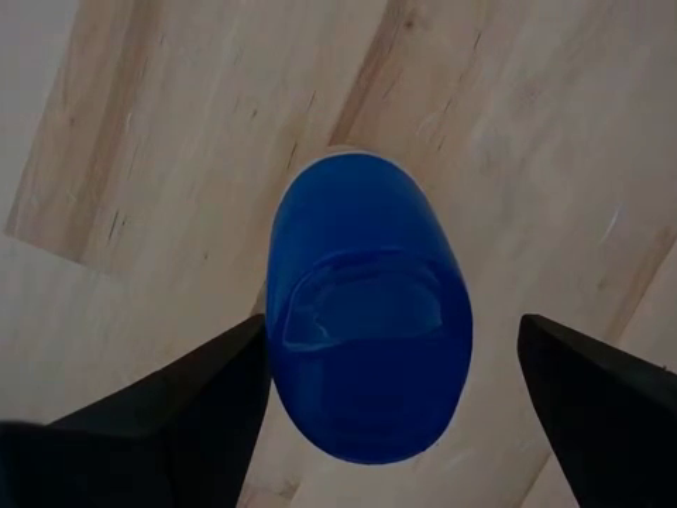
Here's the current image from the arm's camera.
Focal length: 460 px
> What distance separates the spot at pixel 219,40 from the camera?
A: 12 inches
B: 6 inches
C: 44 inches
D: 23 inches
B: 6 inches
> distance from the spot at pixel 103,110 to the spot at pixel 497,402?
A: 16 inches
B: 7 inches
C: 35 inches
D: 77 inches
B: 7 inches
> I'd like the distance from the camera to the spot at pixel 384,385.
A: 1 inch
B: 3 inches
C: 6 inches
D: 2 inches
B: 3 inches
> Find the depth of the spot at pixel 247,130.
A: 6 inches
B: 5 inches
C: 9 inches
A: 6 inches
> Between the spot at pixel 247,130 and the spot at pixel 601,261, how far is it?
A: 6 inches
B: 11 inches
A: 6 inches
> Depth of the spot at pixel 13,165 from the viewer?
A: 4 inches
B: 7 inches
B: 7 inches
